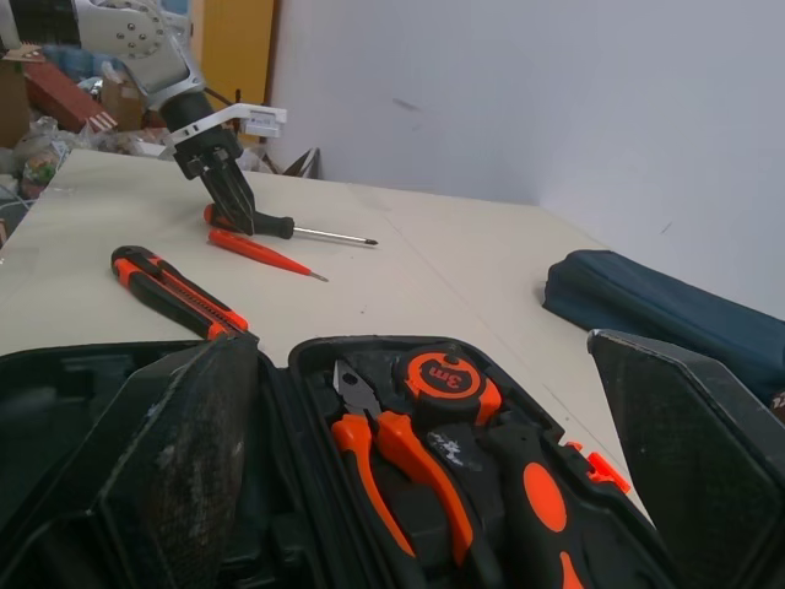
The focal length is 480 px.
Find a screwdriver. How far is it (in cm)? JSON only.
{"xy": [238, 244], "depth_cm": 44.0}
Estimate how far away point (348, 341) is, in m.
0.31
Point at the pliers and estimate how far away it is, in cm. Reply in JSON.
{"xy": [394, 436], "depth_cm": 25.2}
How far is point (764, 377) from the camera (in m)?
0.41
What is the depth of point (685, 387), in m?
0.07
